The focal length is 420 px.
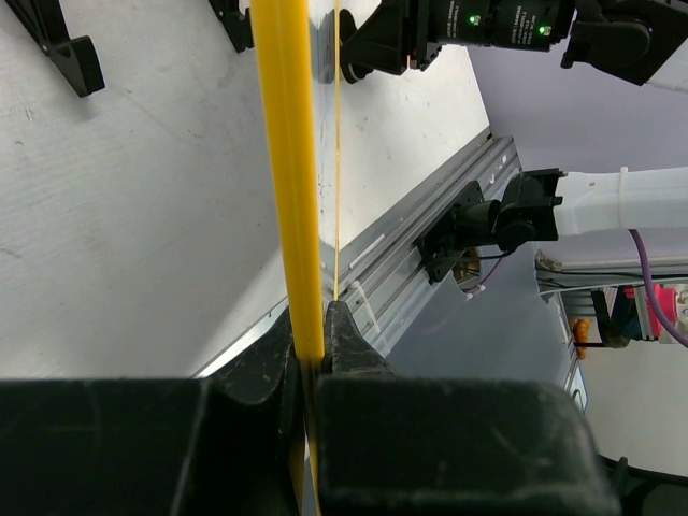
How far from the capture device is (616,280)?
0.77 m

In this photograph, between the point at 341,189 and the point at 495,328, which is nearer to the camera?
the point at 341,189

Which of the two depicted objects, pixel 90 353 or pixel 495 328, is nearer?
pixel 90 353

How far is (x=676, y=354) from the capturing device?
241.1cm

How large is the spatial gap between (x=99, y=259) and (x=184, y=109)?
13.3 centimetres

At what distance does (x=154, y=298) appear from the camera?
299 millimetres

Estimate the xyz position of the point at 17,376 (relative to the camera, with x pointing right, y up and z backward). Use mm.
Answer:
(-183, -66, -240)

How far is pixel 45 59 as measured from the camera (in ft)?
0.85

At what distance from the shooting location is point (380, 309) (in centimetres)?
48.2

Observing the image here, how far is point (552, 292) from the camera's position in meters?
0.87

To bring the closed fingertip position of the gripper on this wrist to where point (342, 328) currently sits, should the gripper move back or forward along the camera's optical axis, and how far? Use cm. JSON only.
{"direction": "back", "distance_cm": 3.6}

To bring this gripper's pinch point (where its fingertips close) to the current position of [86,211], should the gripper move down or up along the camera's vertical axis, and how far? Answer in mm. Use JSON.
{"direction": "up", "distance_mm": 50}

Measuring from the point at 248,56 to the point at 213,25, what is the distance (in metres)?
0.04

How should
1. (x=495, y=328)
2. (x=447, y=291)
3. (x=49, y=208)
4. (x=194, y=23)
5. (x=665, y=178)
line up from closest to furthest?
(x=49, y=208) < (x=194, y=23) < (x=665, y=178) < (x=447, y=291) < (x=495, y=328)

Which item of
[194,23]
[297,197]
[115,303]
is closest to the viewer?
[297,197]

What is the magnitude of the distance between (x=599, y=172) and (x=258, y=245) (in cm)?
66.1

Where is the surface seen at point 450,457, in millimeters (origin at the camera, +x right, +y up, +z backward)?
(8, -14, -31)

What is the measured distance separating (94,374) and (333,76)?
35.6cm

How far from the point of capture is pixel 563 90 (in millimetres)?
696

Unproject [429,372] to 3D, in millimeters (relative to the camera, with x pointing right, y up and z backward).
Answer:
(121, -142, -544)

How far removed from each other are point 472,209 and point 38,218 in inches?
19.32

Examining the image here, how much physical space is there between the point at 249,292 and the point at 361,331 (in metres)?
0.15

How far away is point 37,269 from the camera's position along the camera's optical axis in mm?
250

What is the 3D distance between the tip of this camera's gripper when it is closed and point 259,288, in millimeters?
223

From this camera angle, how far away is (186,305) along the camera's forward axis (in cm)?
31.6

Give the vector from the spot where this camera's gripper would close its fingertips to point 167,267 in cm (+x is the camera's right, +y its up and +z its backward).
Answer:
(-11.8, 1.3, -15.7)

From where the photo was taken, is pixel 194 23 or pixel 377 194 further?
pixel 377 194
